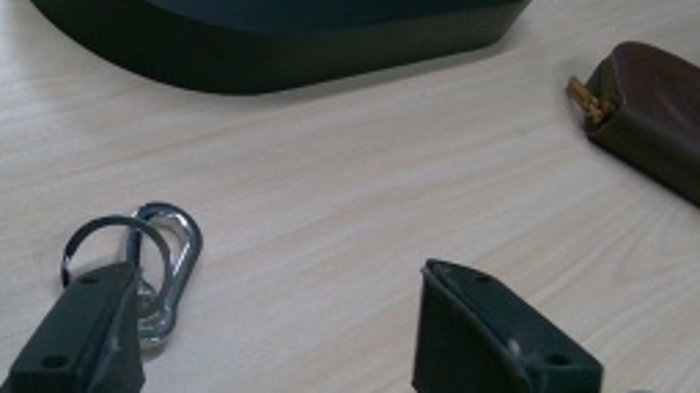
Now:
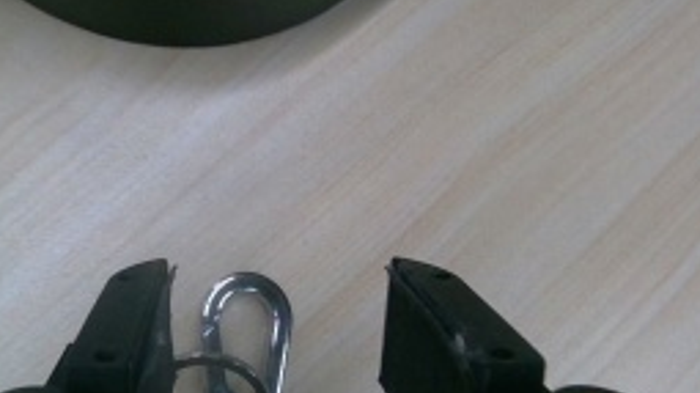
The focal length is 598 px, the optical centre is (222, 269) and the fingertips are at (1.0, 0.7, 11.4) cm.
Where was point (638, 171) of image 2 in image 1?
[475, 245]
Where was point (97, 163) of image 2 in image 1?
[72, 121]
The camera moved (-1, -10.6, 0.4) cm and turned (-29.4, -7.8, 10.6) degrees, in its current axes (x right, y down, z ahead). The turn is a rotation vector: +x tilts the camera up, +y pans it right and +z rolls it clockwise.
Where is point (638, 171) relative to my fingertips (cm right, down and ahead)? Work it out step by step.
Same point in image 1: (475, 245)
Lens distortion: small
Without the rotation = (475, 245) rotated by (29.4, 7.8, -10.6) degrees = (600, -192)
Shift in y = -192 − 171 = -363 px
Pixels from centre = -192 − 269 = -461 px
Depth = (focal length × move down − pixels from centre × move ahead) ÷ shift = (598 × (-10.6) − (-461) × 0.4) ÷ (-363) = (-6338.8 − (-184.4)) ÷ (-363) = -6154.4 ÷ (-363) = 17.0 cm
Right of the camera = (x − centre x) × depth ÷ focal length = (638 − 222) × 17.0 ÷ 598 = 11.8 cm
Down from the camera = (y − centre y) × depth ÷ focal length = (171 − 269) × 17.0 ÷ 598 = -2.8 cm
From the fingertips = (right, down, depth) − fingertips = (11.8, -2.8, 17.0) − (1.0, 0.7, 11.4) = (10.8, -3.5, 5.6) cm
Between the fingers? no
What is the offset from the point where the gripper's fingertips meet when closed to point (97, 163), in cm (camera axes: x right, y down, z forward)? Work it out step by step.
Same point in image 1: (72, 121)
Lens distortion: small
Without the rotation = (72, 121) rotated by (29.4, 7.8, -10.6) degrees = (60, -242)
Shift in y = -242 − 163 = -405 px
Pixels from centre = -242 − 269 = -511 px
Depth = (focal length × move down − pixels from centre × move ahead) ÷ shift = (598 × (-10.6) − (-511) × 0.4) ÷ (-405) = (-6338.8 − (-204.4)) ÷ (-405) = -6134.4 ÷ (-405) = 15.1 cm
Right of the camera = (x − centre x) × depth ÷ focal length = (97 − 222) × 15.1 ÷ 598 = -3.2 cm
Down from the camera = (y − centre y) × depth ÷ focal length = (163 − 269) × 15.1 ÷ 598 = -2.7 cm
From the fingertips = (right, down, depth) − fingertips = (-3.2, -2.7, 15.1) − (1.0, 0.7, 11.4) = (-4.2, -3.4, 3.7) cm
Between the fingers? no
